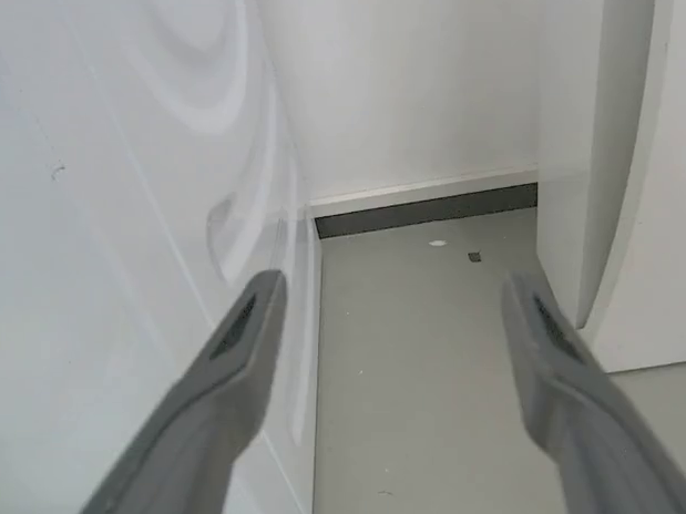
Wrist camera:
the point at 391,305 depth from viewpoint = 723 millimeters.
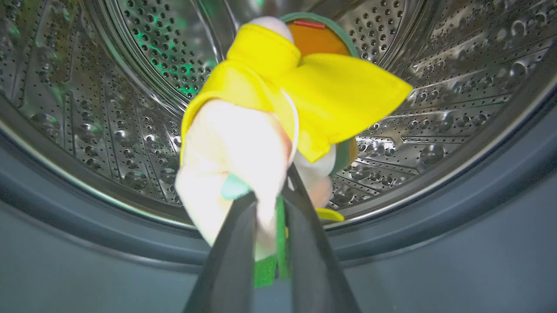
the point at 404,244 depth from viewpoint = 130 millimeters.
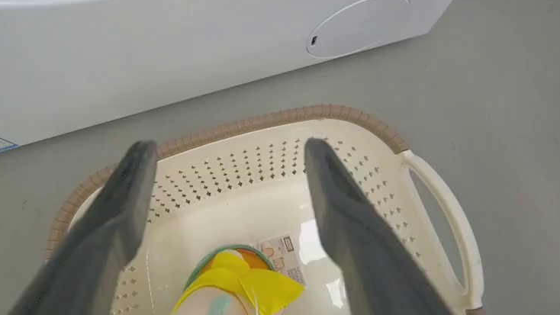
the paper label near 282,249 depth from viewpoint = 428 millimeters.
